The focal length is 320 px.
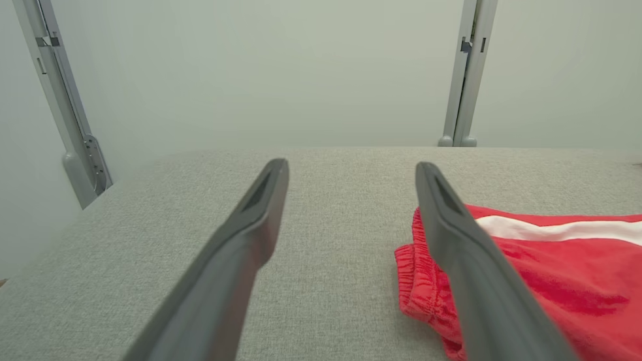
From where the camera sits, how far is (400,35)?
2.404ft

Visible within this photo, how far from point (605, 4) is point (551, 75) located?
0.646 feet

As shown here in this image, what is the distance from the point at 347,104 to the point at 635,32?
2.454ft

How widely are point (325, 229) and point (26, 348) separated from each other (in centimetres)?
24.7

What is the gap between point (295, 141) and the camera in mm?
889

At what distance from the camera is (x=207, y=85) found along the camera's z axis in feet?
2.678

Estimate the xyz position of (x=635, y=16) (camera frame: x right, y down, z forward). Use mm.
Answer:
(775, -401, 674)

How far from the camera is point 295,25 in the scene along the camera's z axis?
733 mm

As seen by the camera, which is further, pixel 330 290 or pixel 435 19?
pixel 435 19

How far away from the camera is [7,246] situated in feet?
2.069

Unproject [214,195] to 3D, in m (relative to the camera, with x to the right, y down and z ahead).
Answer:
(-0.126, 0.017, 0.391)

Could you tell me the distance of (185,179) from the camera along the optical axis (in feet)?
1.426

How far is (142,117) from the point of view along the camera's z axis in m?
0.867

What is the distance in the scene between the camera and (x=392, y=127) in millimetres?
855

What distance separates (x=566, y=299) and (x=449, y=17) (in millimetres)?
700

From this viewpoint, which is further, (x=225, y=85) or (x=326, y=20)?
(x=225, y=85)

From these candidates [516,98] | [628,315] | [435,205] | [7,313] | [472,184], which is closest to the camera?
[435,205]

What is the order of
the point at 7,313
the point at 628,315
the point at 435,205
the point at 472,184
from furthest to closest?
1. the point at 472,184
2. the point at 7,313
3. the point at 628,315
4. the point at 435,205

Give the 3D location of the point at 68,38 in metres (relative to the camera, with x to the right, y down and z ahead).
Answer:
(-0.616, -0.347, 0.766)

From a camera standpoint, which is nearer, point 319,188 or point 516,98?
point 319,188

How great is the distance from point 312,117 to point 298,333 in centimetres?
67.2

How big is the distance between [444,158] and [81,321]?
446 mm

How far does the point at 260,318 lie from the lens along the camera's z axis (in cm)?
25.0
